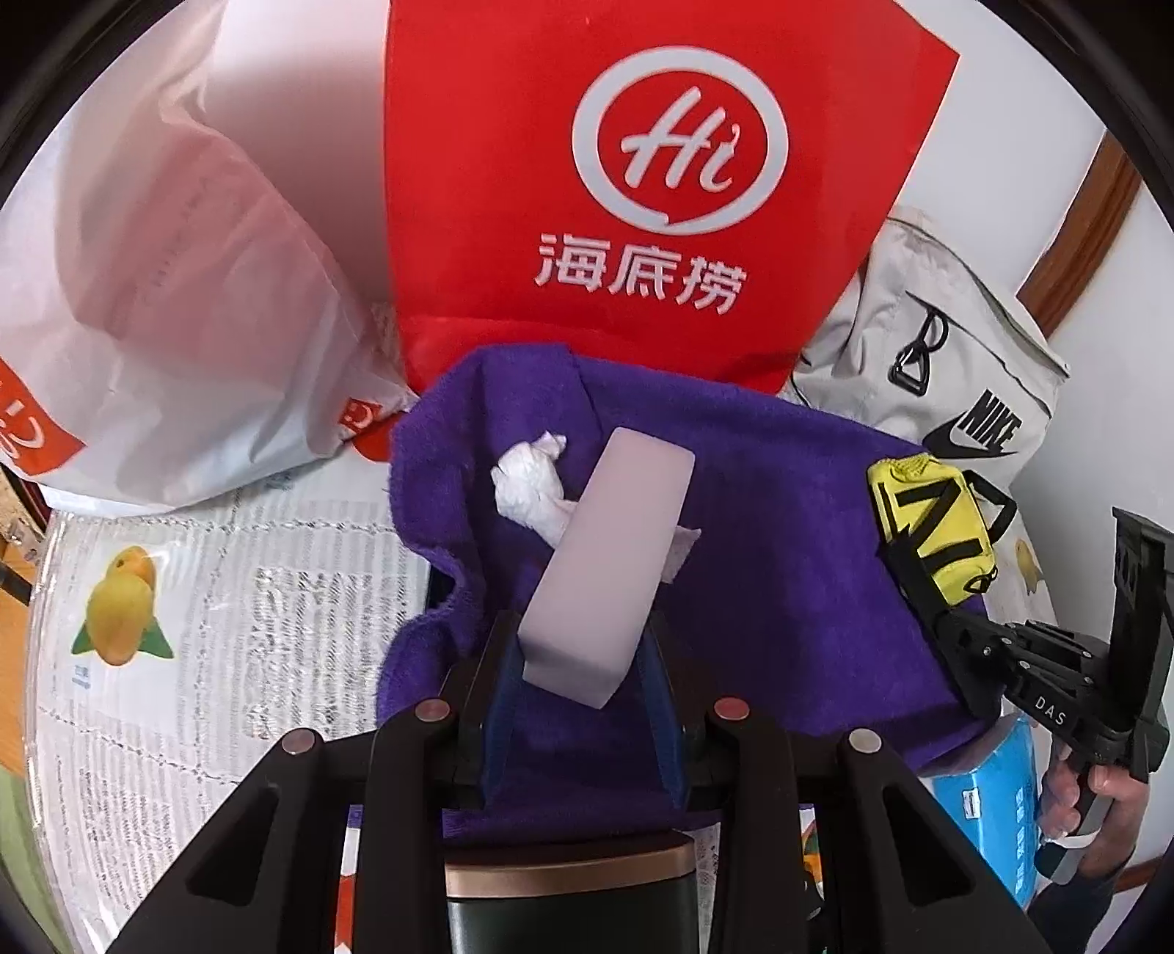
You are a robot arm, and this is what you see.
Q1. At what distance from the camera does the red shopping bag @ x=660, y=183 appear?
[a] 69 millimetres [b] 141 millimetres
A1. b

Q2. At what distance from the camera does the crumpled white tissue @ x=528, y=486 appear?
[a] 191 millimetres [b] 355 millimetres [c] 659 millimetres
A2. a

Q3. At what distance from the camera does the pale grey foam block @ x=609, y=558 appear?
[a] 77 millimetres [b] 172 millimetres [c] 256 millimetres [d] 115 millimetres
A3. d

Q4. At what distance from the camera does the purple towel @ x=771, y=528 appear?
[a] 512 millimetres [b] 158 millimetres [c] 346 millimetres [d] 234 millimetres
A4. d

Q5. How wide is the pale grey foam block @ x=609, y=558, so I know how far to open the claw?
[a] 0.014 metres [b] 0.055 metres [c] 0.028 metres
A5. c

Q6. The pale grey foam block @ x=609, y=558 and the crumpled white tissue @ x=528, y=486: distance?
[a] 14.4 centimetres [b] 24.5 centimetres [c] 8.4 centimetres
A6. c

